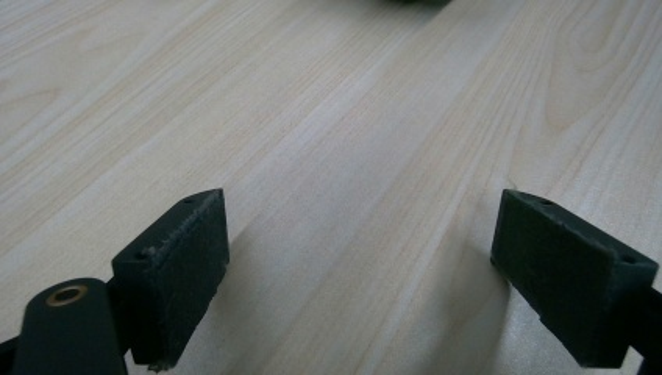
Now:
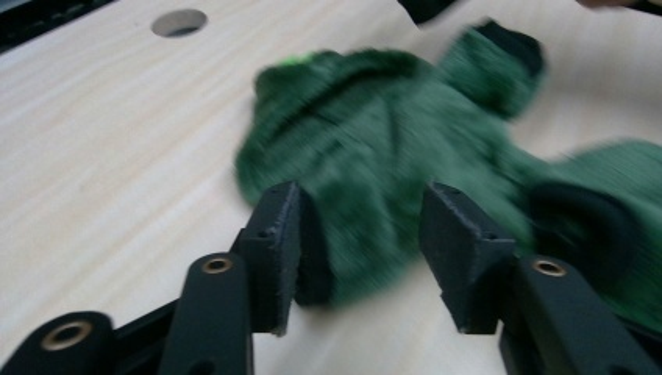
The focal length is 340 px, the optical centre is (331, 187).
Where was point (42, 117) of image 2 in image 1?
out of view
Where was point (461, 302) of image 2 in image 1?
on the gripper
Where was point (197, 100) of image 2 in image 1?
out of view
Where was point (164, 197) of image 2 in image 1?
out of view
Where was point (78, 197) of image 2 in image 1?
out of view
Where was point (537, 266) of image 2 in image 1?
on the gripper
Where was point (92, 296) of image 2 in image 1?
out of view
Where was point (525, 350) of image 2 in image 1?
on the gripper
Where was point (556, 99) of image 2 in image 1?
out of view
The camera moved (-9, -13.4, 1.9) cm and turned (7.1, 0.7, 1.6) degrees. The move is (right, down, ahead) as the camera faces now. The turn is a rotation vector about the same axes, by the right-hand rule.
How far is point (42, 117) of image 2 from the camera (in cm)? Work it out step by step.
Same point in image 1: out of view, so can't triangulate
Depth ~ 23.7 cm
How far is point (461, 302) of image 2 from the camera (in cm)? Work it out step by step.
Same point in image 1: it moves with the camera, so can't triangulate
Depth ~ 7.9 cm
